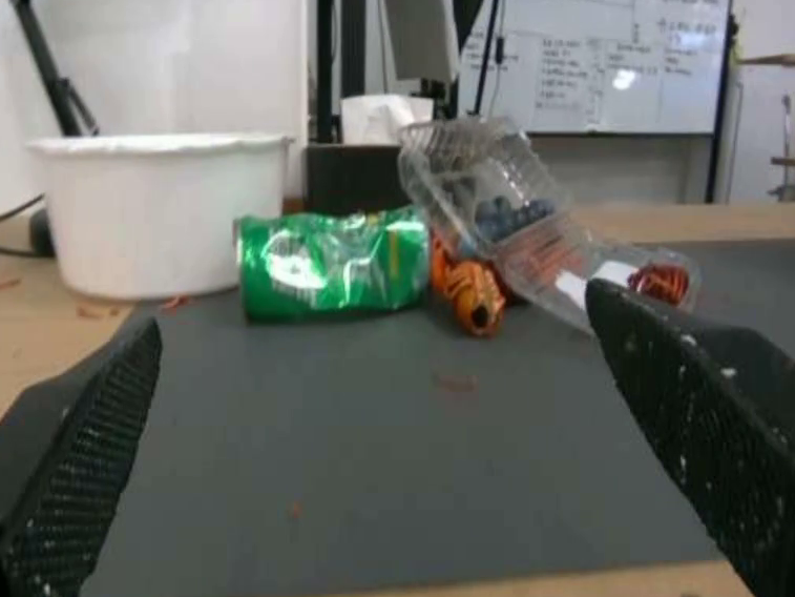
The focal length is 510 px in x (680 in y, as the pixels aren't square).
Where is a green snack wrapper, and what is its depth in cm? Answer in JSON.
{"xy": [328, 263], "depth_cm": 34.9}
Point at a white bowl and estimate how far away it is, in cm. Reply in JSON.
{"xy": [160, 207], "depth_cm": 36.9}
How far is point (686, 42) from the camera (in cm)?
256.4
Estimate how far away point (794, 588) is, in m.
0.07
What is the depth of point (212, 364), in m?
0.30
